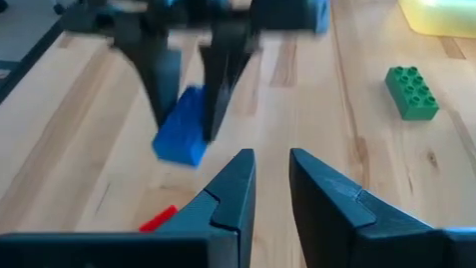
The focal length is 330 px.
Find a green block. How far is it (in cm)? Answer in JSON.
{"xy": [411, 93], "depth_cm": 33.8}
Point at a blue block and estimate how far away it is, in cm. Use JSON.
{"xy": [181, 144], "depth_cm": 22.0}
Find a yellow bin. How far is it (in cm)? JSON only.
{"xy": [460, 2], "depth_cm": 40.7}
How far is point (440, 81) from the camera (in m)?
0.384
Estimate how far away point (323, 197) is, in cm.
7.4
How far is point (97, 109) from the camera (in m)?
0.342
